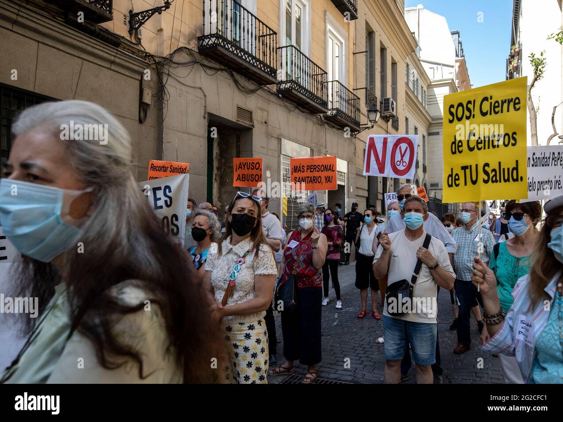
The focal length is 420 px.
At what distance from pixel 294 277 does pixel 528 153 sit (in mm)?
4658

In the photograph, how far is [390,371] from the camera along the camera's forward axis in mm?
3957

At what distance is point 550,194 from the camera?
672 centimetres

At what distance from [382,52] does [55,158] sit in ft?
80.6

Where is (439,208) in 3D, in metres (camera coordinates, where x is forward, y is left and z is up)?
(27.37, -10.30, 0.17)

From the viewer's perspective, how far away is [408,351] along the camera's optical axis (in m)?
4.80

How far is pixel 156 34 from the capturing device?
8624 mm

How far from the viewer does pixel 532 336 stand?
7.33 feet

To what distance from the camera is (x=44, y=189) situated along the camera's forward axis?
47.1 inches

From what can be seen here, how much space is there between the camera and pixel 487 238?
5917 mm

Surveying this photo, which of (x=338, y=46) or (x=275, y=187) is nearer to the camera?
(x=275, y=187)

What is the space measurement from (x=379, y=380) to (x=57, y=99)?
6.24 m

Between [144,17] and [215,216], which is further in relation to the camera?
[144,17]

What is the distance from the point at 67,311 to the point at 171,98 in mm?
8308

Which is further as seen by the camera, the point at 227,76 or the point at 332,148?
the point at 332,148

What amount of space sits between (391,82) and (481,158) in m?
23.2

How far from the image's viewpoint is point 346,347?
6.00 meters

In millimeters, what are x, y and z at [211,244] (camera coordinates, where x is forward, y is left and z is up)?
(4218, 704, -335)

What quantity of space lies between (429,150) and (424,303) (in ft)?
131

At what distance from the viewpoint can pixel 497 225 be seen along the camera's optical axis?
13.6 meters

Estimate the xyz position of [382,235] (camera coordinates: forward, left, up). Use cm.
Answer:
(415, -100, -25)
